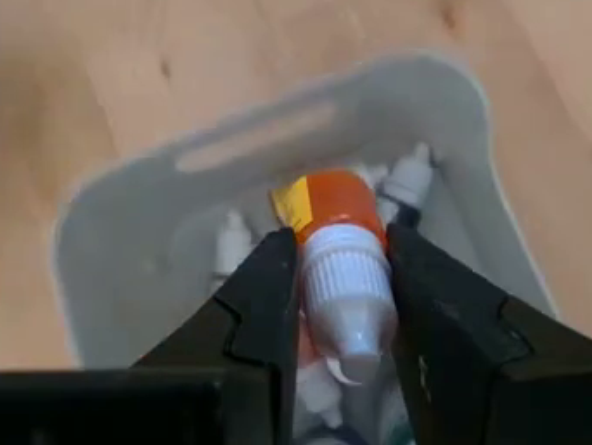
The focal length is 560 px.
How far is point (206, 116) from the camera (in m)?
0.26
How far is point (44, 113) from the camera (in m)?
0.27
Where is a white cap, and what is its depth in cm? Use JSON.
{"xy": [345, 269], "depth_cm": 9.1}
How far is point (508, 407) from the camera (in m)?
0.06
